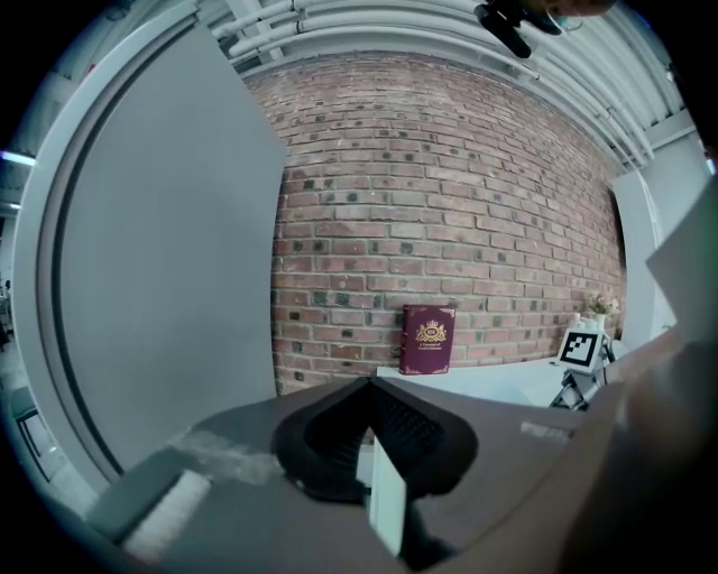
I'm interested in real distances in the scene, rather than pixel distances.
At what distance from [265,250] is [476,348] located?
2.499ft

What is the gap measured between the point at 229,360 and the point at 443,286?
63.1 cm

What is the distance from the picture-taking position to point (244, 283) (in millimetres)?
368

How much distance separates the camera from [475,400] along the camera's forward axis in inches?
2.52

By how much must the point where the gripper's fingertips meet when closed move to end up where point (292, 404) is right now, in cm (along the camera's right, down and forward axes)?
(-4.1, 0.0, -4.3)

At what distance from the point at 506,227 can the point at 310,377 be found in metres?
0.910

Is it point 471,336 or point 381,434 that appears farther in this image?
point 471,336

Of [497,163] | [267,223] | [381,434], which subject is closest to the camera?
[381,434]

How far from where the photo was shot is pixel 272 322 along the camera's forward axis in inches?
22.01

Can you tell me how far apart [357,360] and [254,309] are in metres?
0.357

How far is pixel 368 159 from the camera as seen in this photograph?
518mm

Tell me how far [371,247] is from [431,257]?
0.196 meters

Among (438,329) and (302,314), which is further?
(302,314)

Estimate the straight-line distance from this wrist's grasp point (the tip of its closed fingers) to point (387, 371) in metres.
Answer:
0.458

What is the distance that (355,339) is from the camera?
0.543 metres

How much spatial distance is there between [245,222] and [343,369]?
1.740ft

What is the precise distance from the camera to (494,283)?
0.507 meters

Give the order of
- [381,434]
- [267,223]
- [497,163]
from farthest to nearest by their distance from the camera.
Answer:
[497,163] > [267,223] > [381,434]

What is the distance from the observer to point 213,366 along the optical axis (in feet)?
0.872

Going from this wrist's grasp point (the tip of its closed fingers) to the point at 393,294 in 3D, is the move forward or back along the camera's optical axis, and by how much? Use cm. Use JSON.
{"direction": "forward", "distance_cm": 42.3}

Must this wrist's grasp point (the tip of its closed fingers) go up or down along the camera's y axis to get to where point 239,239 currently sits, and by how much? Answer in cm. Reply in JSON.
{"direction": "up", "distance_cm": 17.3}

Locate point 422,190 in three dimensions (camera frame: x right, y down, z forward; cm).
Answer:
(20.6, -34.4, 51.2)

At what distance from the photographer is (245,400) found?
13.66 inches

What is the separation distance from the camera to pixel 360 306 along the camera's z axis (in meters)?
0.539

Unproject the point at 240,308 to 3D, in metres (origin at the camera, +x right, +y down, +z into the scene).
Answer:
(-0.296, 0.045, 0.359)

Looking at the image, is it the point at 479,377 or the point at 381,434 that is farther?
the point at 479,377

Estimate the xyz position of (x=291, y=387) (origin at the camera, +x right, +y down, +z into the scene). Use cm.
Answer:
(-26.9, 36.9, 56.2)
